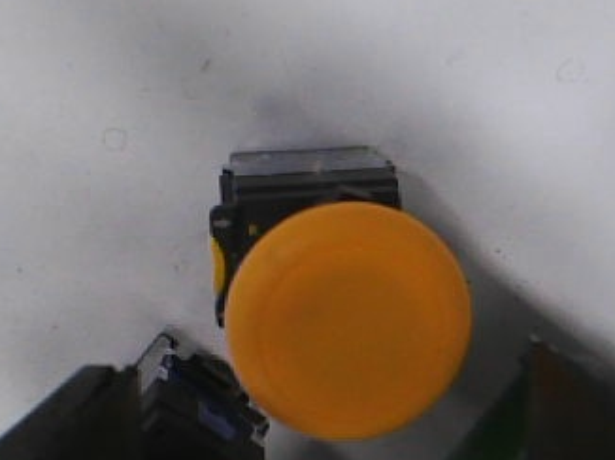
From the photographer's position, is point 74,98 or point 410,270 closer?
point 410,270

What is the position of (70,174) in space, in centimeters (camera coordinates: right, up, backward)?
(-5.3, 1.3, -21.0)

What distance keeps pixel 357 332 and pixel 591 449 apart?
4.7 cm

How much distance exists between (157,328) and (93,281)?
0.019 metres

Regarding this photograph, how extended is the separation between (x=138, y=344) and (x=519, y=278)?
9.4cm

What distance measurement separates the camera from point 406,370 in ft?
0.481

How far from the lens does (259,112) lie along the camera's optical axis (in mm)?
211

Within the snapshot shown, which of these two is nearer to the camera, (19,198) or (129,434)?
(129,434)

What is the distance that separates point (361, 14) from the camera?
0.682 ft

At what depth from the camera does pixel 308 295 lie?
143 millimetres

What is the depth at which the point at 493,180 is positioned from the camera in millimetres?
221

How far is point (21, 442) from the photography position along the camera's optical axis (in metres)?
0.098

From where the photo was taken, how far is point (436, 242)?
0.147 metres

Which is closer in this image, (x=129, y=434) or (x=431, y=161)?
(x=129, y=434)

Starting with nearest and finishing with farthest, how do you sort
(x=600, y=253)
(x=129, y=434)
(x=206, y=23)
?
(x=129, y=434) < (x=206, y=23) < (x=600, y=253)

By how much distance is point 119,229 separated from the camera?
0.214 m

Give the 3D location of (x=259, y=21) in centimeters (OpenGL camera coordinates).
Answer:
(-1.1, 4.7, -20.6)

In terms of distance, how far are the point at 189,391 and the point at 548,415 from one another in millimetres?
100

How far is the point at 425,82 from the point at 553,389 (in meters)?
0.110

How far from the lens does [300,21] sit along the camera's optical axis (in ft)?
0.679

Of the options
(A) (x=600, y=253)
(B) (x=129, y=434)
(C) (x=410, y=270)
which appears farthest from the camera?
(A) (x=600, y=253)

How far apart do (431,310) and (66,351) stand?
4.24 inches

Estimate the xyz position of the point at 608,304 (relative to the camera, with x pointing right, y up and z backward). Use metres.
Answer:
(0.076, -0.019, -0.233)
